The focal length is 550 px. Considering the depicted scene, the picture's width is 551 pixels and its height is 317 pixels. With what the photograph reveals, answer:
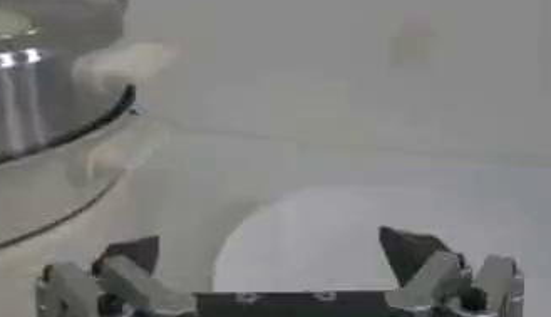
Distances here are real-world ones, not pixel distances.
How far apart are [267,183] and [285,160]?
0.066m

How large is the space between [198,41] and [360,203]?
1.007 ft

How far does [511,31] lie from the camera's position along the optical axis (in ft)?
2.082

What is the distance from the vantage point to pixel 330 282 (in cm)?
45.9

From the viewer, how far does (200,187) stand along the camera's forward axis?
2.008 feet

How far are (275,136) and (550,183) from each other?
0.335 meters

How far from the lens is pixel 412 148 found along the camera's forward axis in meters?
0.716

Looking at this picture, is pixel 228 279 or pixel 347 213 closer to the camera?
pixel 228 279

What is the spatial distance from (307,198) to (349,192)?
0.162 feet

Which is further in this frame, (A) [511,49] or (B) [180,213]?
(A) [511,49]

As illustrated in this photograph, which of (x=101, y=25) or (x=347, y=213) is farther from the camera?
(x=347, y=213)

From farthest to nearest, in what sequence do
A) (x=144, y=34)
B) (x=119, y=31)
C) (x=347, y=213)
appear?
(x=144, y=34), (x=347, y=213), (x=119, y=31)

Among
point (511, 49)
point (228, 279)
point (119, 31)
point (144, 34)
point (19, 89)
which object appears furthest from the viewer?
point (144, 34)

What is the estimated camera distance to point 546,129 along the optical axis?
0.678 meters

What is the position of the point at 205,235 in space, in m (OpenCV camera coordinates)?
(-0.068, 0.072, 0.525)

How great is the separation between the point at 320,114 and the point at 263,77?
0.089m

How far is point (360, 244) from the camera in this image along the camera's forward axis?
512mm

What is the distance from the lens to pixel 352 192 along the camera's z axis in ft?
1.875

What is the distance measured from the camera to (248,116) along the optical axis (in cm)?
73.8

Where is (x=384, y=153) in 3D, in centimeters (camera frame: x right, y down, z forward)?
(13.7, -0.8, 70.7)

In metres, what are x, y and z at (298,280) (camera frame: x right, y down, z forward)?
(0.018, 0.099, 0.457)

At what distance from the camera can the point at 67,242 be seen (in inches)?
14.66

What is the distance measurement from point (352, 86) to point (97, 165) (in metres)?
0.414
